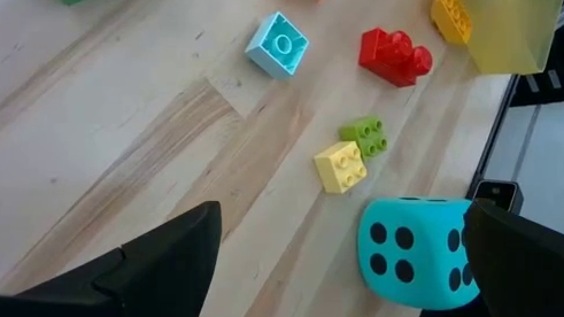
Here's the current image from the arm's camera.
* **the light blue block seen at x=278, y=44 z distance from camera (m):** 0.261
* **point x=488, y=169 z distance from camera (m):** 0.470
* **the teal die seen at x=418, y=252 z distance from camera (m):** 0.268
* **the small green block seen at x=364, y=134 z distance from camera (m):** 0.299
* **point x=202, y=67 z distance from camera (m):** 0.244
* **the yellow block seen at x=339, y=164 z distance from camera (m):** 0.283
